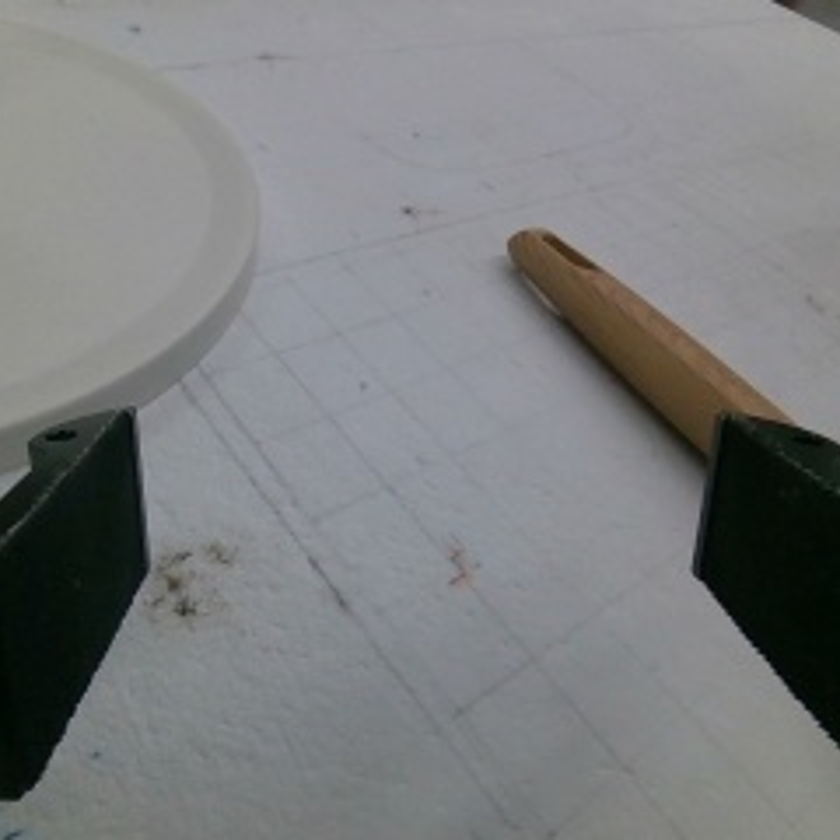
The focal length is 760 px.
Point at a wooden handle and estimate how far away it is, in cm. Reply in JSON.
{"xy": [687, 383], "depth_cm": 19.4}
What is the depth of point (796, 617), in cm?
8.4
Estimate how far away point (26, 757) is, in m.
0.072
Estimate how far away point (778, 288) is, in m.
0.270
